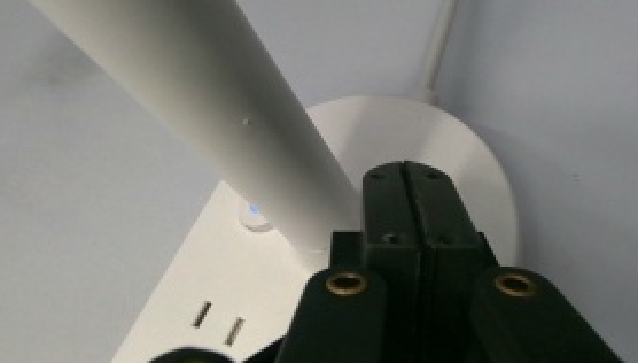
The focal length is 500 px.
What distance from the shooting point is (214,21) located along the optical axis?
0.071 meters

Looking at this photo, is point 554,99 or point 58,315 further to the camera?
point 58,315

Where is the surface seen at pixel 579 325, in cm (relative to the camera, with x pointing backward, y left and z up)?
(-6.0, -3.2, -1.8)

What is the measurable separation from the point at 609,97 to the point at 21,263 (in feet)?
0.801

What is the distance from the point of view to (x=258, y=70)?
0.267 ft

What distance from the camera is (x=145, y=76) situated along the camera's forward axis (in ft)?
0.234

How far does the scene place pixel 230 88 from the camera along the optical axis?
3.05 inches

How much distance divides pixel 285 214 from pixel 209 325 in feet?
0.218

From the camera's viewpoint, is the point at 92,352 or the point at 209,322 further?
the point at 92,352

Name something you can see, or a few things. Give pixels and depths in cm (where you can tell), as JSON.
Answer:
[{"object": "small lit button", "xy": [255, 214]}, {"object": "stem", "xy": [141, 40], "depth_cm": 6.6}]

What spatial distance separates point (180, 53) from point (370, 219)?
0.038 metres

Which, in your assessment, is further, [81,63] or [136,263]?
[81,63]

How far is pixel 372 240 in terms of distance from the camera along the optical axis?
0.076 metres

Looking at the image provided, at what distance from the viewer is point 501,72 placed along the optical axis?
7.04 inches

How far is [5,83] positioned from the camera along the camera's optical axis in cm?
29.8

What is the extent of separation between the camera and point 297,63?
0.219 metres

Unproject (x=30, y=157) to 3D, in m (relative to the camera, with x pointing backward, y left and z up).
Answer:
(-0.258, 0.144, 0.012)

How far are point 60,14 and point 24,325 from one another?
0.614ft
